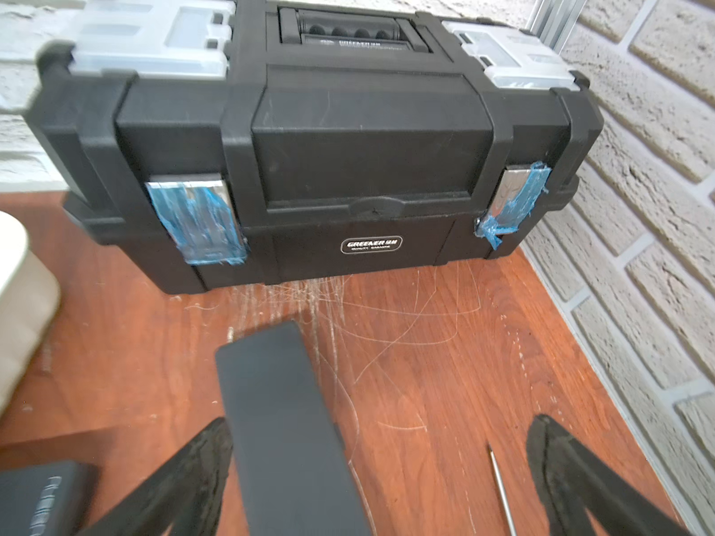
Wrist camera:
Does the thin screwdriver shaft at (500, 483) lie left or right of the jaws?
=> right
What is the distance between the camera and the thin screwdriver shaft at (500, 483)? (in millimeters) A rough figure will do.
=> 243 mm
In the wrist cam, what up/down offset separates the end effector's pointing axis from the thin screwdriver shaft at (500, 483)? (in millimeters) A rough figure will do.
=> down: 169 mm
